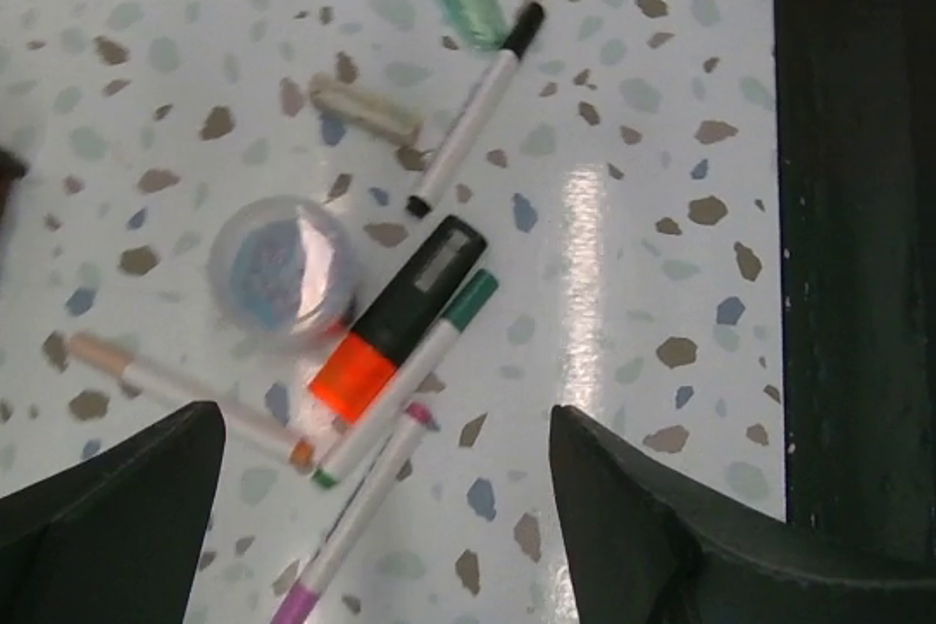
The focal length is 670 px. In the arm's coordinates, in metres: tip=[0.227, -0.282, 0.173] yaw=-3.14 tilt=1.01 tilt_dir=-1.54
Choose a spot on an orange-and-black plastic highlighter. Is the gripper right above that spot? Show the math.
Orange-and-black plastic highlighter: pixel (397, 321)
Going straight down, the gripper lands at: (414, 422)
Error right in the picture: about -0.008 m
Error up in the picture: about 0.044 m
Picture right, in the arm's axes = (cos(yaw), sin(yaw)) = (cos(-3.14), sin(-3.14)) = (-1.000, -0.002)
Picture up, in the arm's axes = (-sin(yaw), cos(yaw)) = (0.002, -1.000)
Move = error right * picture right + error up * picture up = -0.008 * (-1.000, -0.002) + 0.044 * (0.002, -1.000) = (0.008, -0.044) m
New position = tip + move = (0.227, -0.282) + (0.008, -0.044) = (0.235, -0.326) m
Distance to move = sqrt(0.008^2 + (-0.044)^2) = 0.045 m
Lined up (within 0.02 m)? 0.045 >= 0.02, so no
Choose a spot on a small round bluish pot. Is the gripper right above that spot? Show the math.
Small round bluish pot: pixel (278, 266)
Going straight down, the gripper lands at: (414, 422)
Error right in the picture: about -0.055 m
Error up in the picture: about 0.063 m
Picture right, in the arm's axes = (cos(yaw), sin(yaw)) = (cos(-3.14), sin(-3.14)) = (-1.000, -0.002)
Picture up, in the arm's axes = (-sin(yaw), cos(yaw)) = (0.002, -1.000)
Move = error right * picture right + error up * picture up = -0.055 * (-1.000, -0.002) + 0.063 * (0.002, -1.000) = (0.055, -0.063) m
New position = tip + move = (0.227, -0.282) + (0.055, -0.063) = (0.282, -0.345) m
Distance to move = sqrt(0.055^2 + (-0.063)^2) = 0.084 m
Lined up (within 0.02 m)? 0.084 >= 0.02, so no
